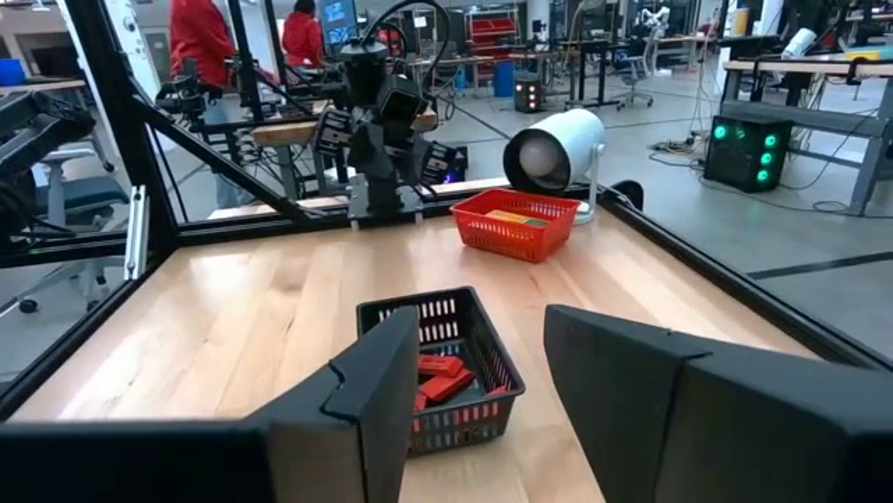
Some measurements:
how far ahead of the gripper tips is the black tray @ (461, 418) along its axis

15.4 centimeters

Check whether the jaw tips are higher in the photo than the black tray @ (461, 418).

Yes

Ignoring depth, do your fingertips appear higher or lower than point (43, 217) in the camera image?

Lower

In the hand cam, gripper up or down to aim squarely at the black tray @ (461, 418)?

Down

